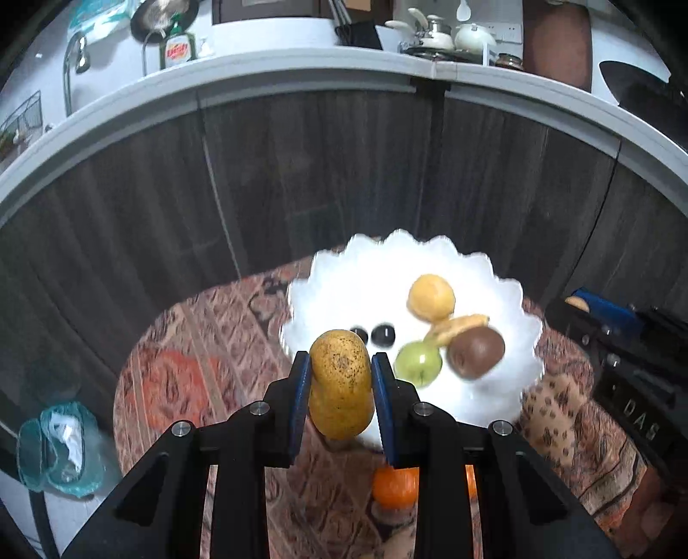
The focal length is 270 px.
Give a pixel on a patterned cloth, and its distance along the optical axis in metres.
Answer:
(207,344), 0.305 metres

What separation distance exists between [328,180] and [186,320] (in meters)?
0.34

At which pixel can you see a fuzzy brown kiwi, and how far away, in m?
(476, 353), 0.238 m

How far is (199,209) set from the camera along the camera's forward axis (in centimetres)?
36.9

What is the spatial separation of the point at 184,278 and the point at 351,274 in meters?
0.31

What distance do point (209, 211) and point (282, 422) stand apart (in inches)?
15.96

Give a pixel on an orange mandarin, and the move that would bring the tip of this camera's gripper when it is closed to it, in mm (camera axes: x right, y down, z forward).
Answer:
[394,488], offset (43, 122, 34)

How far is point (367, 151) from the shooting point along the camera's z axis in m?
0.45

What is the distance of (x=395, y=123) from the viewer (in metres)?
0.43

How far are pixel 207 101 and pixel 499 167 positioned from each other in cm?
48.2

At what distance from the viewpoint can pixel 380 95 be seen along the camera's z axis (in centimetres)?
38.2

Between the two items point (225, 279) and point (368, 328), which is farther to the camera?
point (225, 279)

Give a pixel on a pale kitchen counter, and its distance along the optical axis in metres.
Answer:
(301, 71), 0.298 metres

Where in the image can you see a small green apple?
(418, 362)

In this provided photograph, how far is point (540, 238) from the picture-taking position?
348 millimetres

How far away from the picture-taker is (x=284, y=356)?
0.30 metres

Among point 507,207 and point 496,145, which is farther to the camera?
point 507,207

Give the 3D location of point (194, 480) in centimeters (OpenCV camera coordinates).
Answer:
(-3.9, 5.0, 4.9)

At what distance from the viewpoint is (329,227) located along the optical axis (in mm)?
524

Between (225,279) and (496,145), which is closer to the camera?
(496,145)

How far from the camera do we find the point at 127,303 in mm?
382

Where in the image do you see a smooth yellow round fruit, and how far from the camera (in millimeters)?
(431, 298), 294 millimeters

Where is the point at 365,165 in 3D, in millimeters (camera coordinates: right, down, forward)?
(47, -244, 470)
